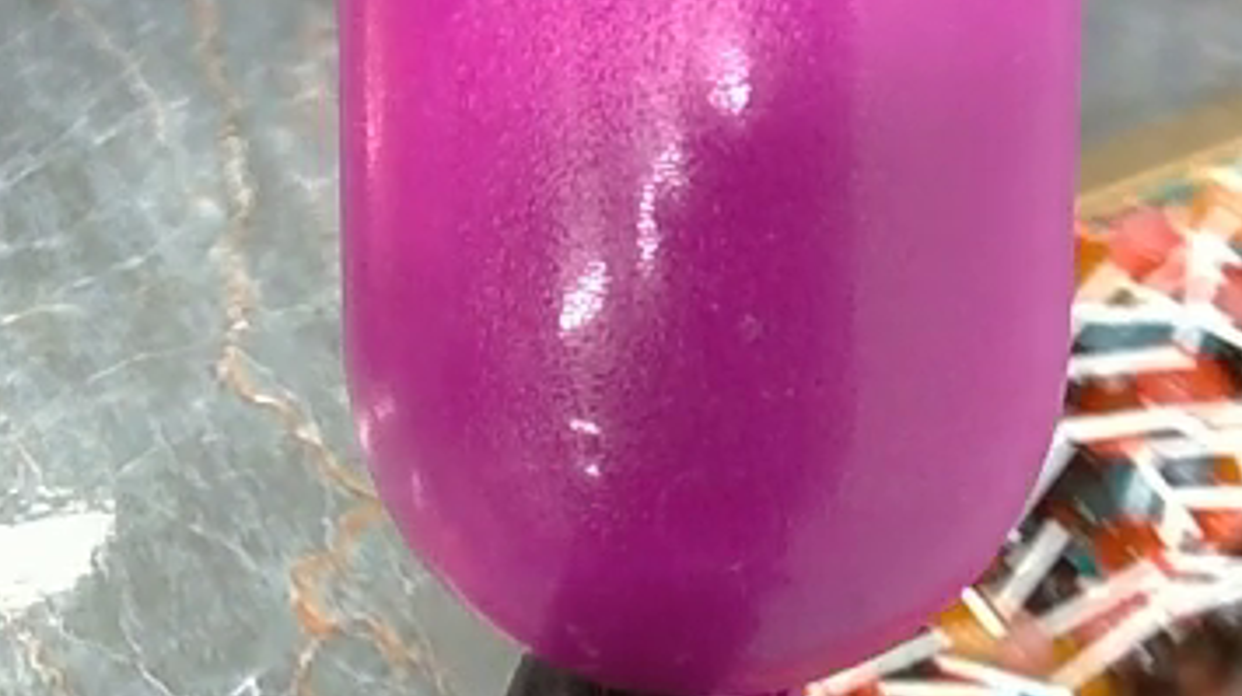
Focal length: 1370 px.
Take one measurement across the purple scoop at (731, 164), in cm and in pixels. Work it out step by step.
Physical size ≈ 5.2 cm
Opposite edges: (344, 164), (1072, 164)
Size in the image = 1072 - 344 = 728 px
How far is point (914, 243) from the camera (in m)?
0.09
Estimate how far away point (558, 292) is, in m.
0.09
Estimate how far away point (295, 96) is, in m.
0.24
